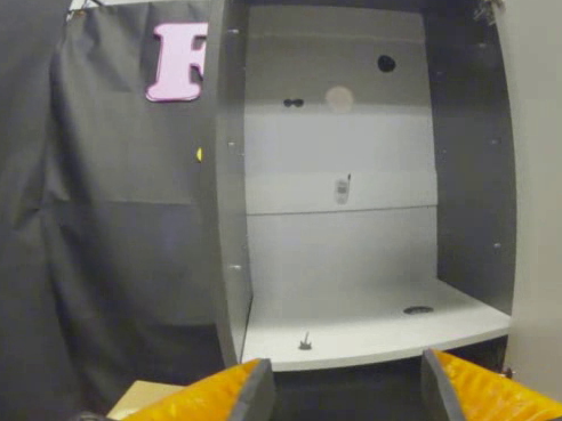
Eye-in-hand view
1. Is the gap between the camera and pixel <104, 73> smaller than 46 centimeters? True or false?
false
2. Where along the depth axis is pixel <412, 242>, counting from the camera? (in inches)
about 27.6 inches
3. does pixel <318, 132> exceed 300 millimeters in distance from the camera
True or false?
true
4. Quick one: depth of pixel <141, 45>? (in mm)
about 1077 millimeters
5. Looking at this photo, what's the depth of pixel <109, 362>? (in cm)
about 103.8 centimeters
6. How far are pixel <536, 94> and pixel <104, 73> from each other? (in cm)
about 121.5 centimeters
